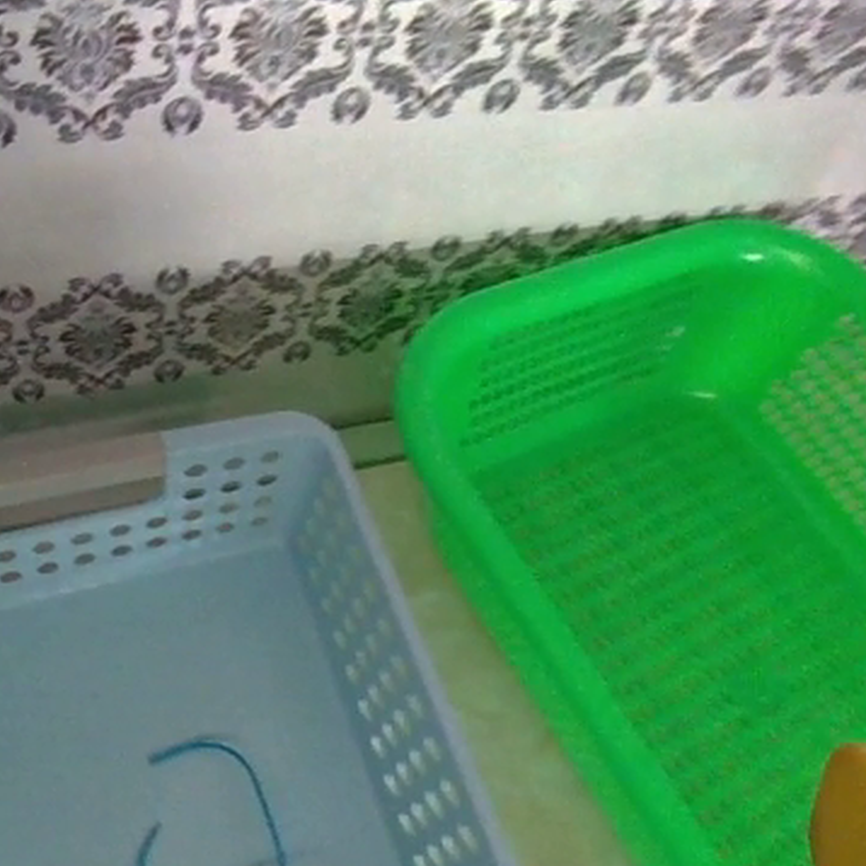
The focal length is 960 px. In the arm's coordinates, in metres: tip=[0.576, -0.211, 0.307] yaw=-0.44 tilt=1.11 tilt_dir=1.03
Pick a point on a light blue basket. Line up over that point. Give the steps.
Light blue basket: at (15, 676)
Going straight down, the gripper lands: below the image
Offset right in the image ≈ -0.071 m
Offset up in the image ≈ 0.119 m
Image right, in the arm's axes = (cos(yaw), sin(yaw)) = (cos(-0.44), sin(-0.44)) = (0.905, -0.426)
Image up, in the arm's axes = (-sin(yaw), cos(yaw)) = (0.426, 0.905)
Move = offset right * image right + offset up * image up = -0.071 * (0.905, -0.426) + 0.119 * (0.426, 0.905) = (-0.014, 0.138) m
New position = tip + move = (0.576, -0.211) + (-0.014, 0.138) = (0.562, -0.073) m
Length of the move = sqrt((-0.014)^2 + 0.138^2) = 0.139 m
Lined up before moving (within 0.02 m)? 0.139 >= 0.02, so no
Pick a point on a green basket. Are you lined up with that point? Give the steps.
Green basket: at (751, 528)
Going straight down, the gripper lands: below the image
Offset right in the image ≈ 0.263 m
Offset up in the image ≈ 0.220 m
Image right, in the arm's axes = (cos(yaw), sin(yaw)) = (cos(-0.44), sin(-0.44)) = (0.905, -0.426)
Image up, in the arm's axes = (-sin(yaw), cos(yaw)) = (0.426, 0.905)
Move = offset right * image right + offset up * image up = 0.263 * (0.905, -0.426) + 0.220 * (0.426, 0.905) = (0.332, 0.087) m
New position = tip + move = (0.576, -0.211) + (0.332, 0.087) = (0.908, -0.124) m
Length of the move = sqrt(0.332^2 + 0.087^2) = 0.343 m
Lined up (within 0.02 m)? 0.343 >= 0.02, so no
